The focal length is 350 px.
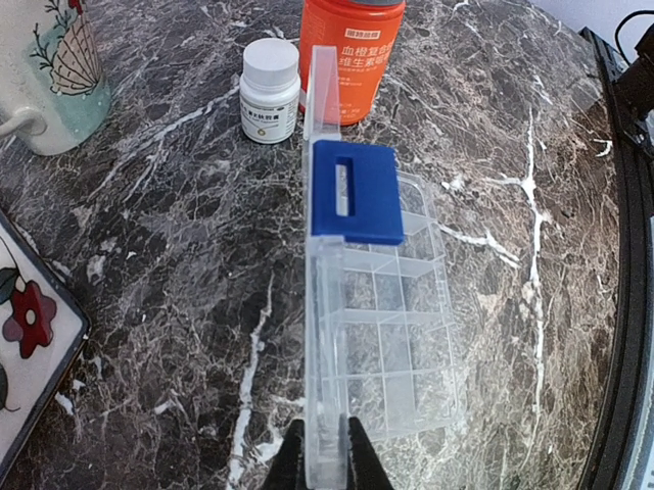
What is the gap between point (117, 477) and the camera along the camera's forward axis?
12.7 centimetres

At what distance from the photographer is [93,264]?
164 mm

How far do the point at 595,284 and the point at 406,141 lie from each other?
0.180 metres

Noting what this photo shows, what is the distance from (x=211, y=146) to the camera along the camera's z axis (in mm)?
201

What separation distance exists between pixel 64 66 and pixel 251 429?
0.697 feet

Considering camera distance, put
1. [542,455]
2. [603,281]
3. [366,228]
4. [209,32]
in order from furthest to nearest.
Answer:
[209,32] → [603,281] → [542,455] → [366,228]

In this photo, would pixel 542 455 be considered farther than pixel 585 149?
No

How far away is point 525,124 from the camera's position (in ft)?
0.837

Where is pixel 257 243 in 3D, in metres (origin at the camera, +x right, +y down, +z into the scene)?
(-0.032, -0.002, 0.183)

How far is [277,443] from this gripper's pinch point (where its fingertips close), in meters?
0.071

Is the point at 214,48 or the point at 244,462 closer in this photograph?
the point at 244,462

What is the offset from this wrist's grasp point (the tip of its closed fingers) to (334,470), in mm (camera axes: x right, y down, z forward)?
(1, -4, -25)

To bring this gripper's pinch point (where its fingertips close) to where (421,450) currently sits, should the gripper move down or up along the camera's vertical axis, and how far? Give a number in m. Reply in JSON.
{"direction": "down", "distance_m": 0.051}

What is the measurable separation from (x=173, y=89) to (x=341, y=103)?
0.120 m

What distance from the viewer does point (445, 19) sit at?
0.988 feet

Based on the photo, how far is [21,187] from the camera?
0.173m

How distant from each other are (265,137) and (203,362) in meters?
0.129

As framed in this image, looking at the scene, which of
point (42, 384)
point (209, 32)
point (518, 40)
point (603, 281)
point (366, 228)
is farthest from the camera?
point (518, 40)

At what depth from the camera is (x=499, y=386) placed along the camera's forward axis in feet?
0.561

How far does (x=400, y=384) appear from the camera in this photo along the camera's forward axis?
16.1 centimetres

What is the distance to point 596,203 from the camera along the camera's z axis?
237 mm

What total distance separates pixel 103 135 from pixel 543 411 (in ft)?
1.084

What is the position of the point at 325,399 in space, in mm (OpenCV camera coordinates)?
(2, 35, 75)

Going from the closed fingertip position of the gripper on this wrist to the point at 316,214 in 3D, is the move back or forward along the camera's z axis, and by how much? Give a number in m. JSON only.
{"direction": "back", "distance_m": 0.020}

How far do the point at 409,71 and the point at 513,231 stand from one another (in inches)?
5.87

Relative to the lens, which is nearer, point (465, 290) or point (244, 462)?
point (244, 462)

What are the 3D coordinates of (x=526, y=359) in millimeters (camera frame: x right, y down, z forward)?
(126, 68, 179)
